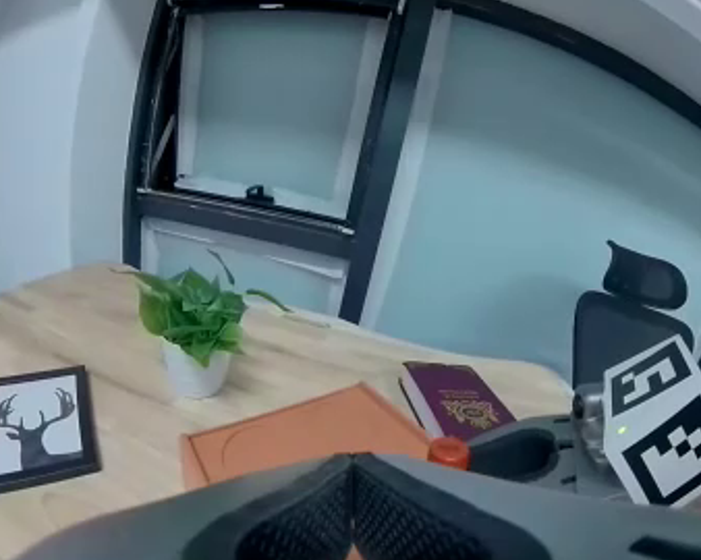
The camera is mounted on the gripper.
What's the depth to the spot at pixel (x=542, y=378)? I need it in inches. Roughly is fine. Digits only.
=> 28
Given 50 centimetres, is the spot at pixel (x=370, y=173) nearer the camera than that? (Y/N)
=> N
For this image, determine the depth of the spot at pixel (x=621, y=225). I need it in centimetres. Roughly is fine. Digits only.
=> 97
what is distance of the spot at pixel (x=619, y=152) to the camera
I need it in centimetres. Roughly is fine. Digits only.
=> 90
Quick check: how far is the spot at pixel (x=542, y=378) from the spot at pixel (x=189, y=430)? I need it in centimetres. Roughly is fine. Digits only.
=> 79
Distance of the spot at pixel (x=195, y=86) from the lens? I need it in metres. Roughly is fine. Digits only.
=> 1.08
